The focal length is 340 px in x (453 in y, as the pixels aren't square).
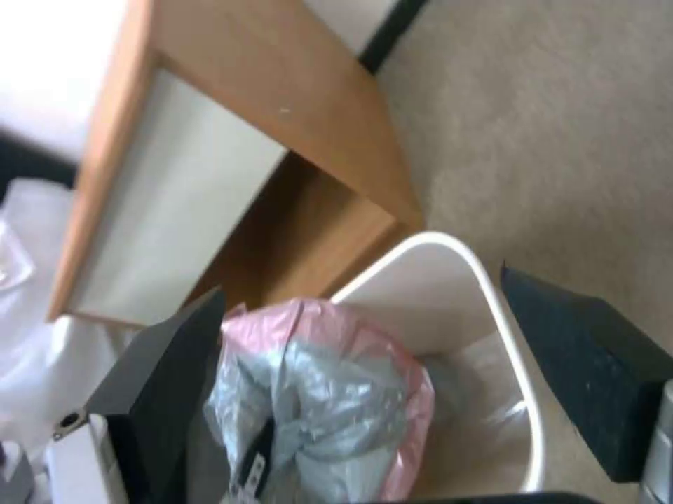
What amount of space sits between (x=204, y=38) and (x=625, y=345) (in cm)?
39.0

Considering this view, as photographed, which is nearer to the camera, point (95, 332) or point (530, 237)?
point (530, 237)

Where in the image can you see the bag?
(315, 392)

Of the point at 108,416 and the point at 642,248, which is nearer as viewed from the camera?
the point at 108,416

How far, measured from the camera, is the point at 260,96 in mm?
386

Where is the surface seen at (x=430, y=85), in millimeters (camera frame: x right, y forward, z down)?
(171, 642, -236)

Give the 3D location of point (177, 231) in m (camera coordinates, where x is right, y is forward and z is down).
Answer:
(-0.212, 0.443, -0.020)

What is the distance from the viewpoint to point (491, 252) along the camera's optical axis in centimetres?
51.0

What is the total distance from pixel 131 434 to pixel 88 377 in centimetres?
61.0

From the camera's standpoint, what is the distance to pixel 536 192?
47.7 centimetres

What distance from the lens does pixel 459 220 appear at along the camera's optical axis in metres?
0.558

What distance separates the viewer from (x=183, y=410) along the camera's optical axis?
0.092 m

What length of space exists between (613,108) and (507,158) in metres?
0.130

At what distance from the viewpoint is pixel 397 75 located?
2.308 feet

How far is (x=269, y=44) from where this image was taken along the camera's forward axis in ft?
1.519

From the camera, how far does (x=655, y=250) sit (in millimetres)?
376

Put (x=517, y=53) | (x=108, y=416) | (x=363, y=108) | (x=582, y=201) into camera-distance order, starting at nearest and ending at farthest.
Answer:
(x=108, y=416), (x=582, y=201), (x=517, y=53), (x=363, y=108)

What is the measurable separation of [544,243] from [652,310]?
124 millimetres
